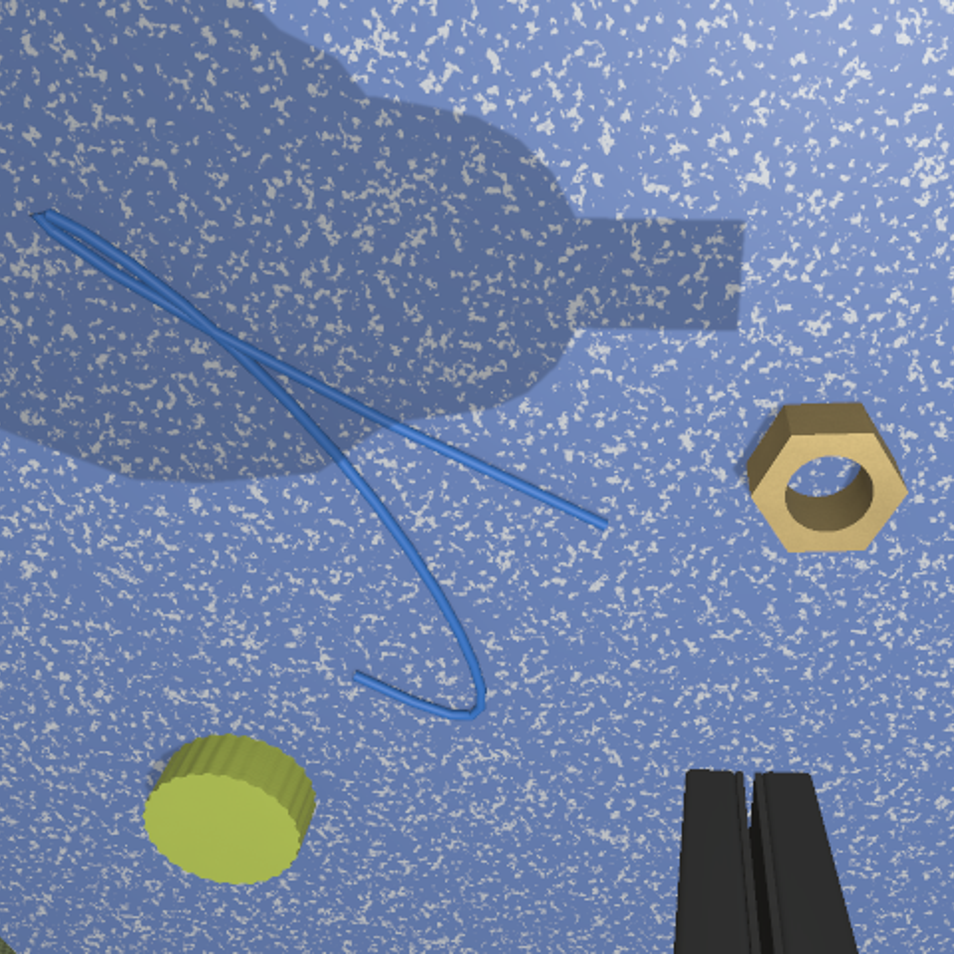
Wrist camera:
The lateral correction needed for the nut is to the right.
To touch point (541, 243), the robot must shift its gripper 4.1 cm to the left, 1.0 cm up and 20.4 cm forward.
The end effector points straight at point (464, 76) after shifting 6.0 cm to the left and 5.3 cm up.
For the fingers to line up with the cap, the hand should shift 15.7 cm to the left.
